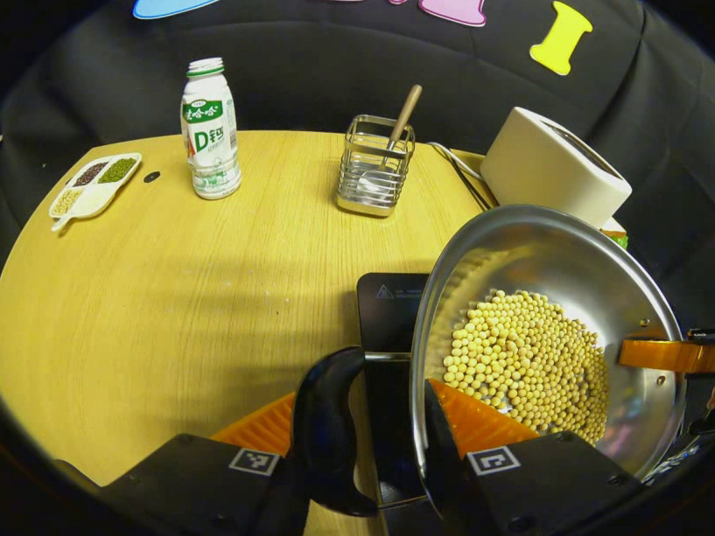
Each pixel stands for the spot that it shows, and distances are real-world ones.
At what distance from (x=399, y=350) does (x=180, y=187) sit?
364 mm

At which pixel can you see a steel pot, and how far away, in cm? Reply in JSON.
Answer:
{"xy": [558, 263], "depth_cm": 20.5}

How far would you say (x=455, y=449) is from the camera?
0.239 feet

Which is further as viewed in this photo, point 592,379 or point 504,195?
point 504,195

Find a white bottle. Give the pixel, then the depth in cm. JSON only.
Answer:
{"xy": [208, 128], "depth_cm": 23.0}

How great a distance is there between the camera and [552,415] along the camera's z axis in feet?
0.490

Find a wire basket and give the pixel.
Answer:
(375, 167)

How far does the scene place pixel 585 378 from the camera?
0.561 ft

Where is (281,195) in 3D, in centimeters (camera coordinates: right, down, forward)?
(-9.7, -10.4, 33.5)

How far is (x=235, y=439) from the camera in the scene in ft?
0.257

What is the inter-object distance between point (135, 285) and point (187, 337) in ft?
0.319

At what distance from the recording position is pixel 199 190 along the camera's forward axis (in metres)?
0.297

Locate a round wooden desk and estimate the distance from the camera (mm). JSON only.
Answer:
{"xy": [164, 289], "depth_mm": 229}

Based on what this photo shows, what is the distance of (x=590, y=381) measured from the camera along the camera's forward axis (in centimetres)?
16.8

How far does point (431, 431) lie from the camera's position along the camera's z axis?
8.6 cm

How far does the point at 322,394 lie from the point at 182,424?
16.3cm

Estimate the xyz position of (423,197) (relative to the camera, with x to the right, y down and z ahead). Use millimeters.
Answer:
(91, -112, 371)

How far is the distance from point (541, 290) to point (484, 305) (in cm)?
7.1

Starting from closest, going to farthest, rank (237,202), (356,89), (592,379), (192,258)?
(592,379) → (192,258) → (237,202) → (356,89)

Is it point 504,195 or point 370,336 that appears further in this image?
point 504,195

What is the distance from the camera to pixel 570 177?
0.231 metres
